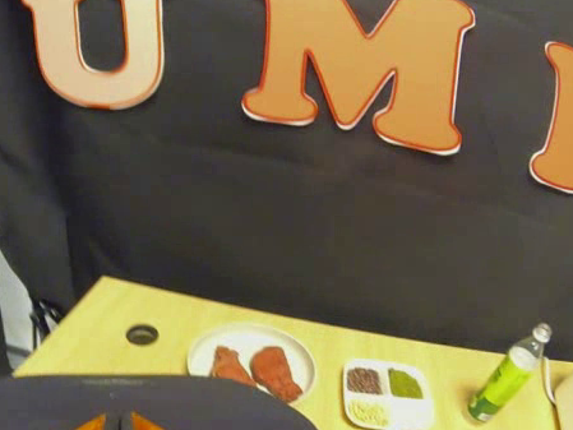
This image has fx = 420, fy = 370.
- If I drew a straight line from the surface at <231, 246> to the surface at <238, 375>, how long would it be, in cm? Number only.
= 28.7
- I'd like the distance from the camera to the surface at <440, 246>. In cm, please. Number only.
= 68.4
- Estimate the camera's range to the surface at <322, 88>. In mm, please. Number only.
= 603
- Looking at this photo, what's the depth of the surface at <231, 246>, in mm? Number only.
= 757
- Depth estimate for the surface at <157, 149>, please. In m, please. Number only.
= 0.699
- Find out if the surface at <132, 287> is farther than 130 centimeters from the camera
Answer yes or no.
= No.
